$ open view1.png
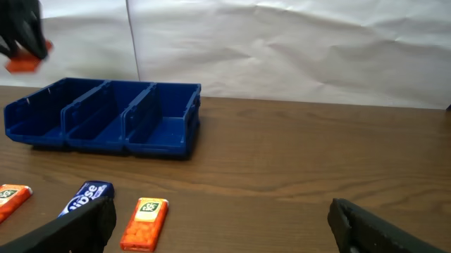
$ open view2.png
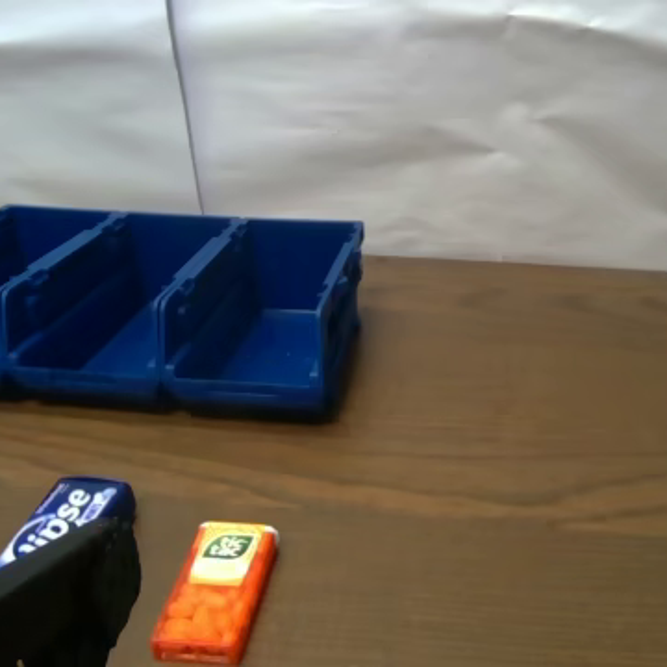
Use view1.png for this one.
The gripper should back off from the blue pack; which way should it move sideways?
Right.
